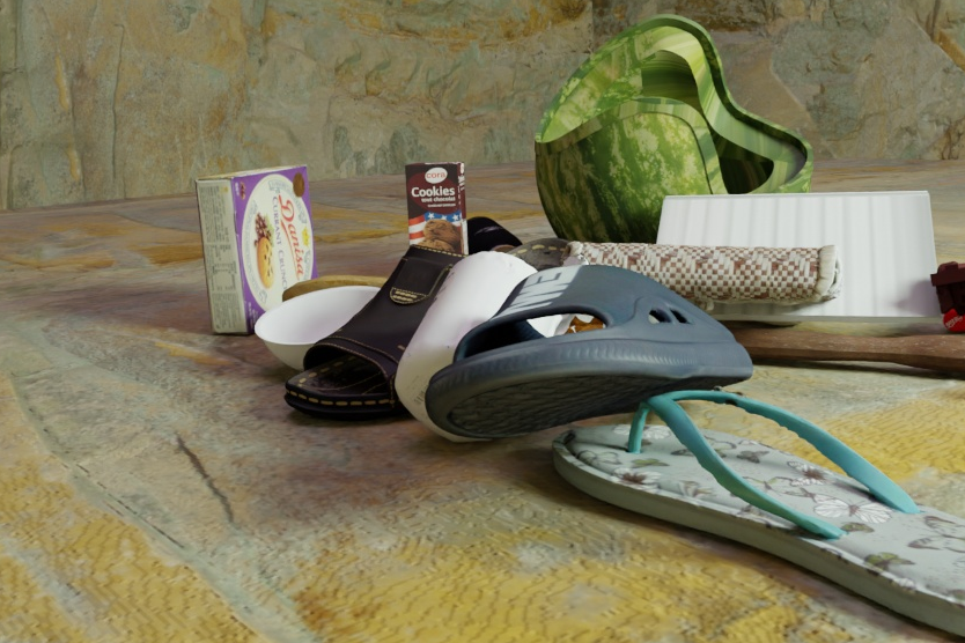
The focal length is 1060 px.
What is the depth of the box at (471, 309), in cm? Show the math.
Edge pixels: (532, 266), (419, 421)
Actual span ≈ 12.0 cm
Span in pixels = √((532 - 419)² + (421 - 266)²) = 192 px
Distance = focal length · actual span / span in pixels = 1060 · 12.0 / 192 = 66.2 cm
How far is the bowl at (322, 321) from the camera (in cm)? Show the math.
Edge pixels: (291, 368), (373, 286)
Actual span ≈ 8.9 cm
Span in pixels = √((373 - 291)² + (368 - 286)²) = 116 px
Distance = focal length · actual span / span in pixels = 1060 · 8.9 / 116 = 81.3 cm
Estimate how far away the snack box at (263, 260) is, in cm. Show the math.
Edge pixels: (251, 170), (251, 331)
Actual span ≈ 15.4 cm
Span in pixels = 331 - 170 = 161 px
Distance = focal length · actual span / span in pixels = 1060 · 15.4 / 161 = 101.4 cm
